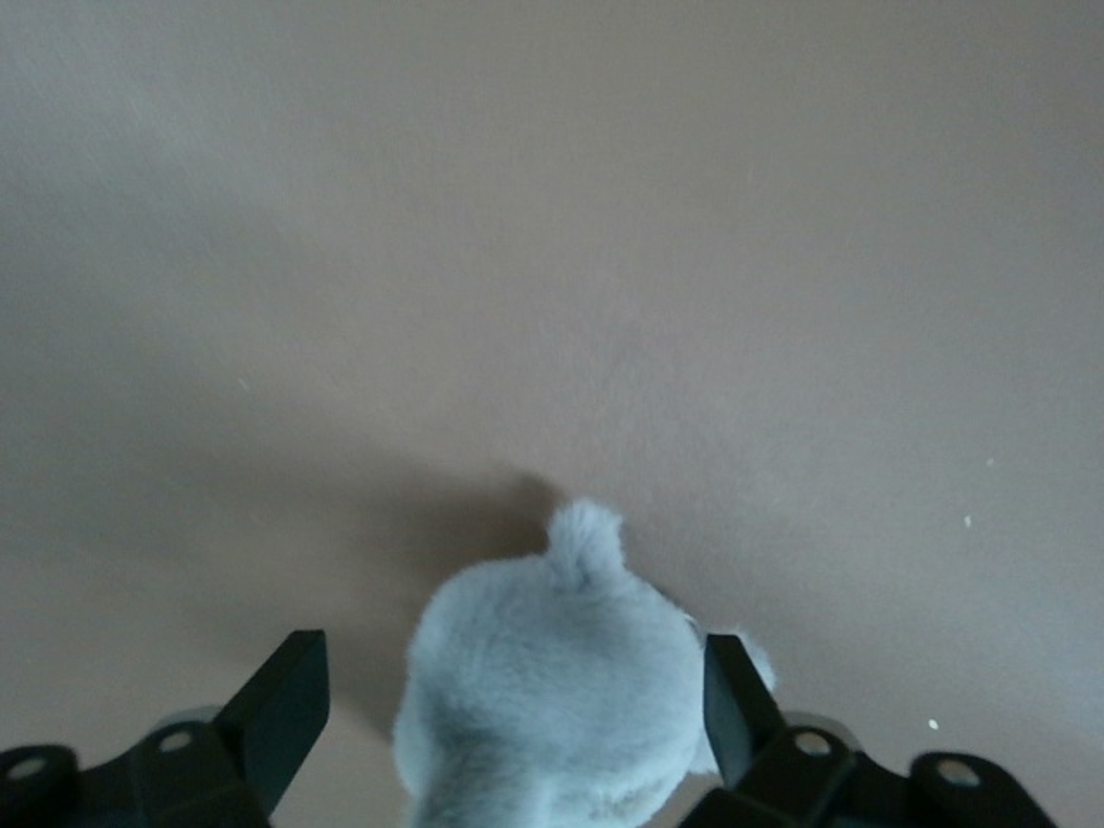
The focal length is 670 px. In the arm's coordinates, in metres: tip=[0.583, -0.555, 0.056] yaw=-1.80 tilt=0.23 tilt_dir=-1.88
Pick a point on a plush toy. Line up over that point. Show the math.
Plush toy: pixel (554, 673)
Going straight down, the gripper lands at: (514, 670)
Error right in the image ~ 0.011 m
Error up in the image ~ -0.003 m
Image right, in the arm's axes = (cos(yaw), sin(yaw)) = (cos(-1.80), sin(-1.80)) = (-0.227, -0.974)
Image up, in the arm's axes = (-sin(yaw), cos(yaw)) = (0.974, -0.227)
Move = error right * image right + error up * image up = 0.011 * (-0.227, -0.974) + (-0.003) * (0.974, -0.227) = (-0.005, -0.010) m
Goal = tip + move = (0.583, -0.555) + (-0.005, -0.010) = (0.578, -0.565) m
Distance to move = sqrt((-0.005)**2 + (-0.010)**2) = 0.011 m
Already lined up (within 0.02 m)? 0.011 < 0.02, so yes
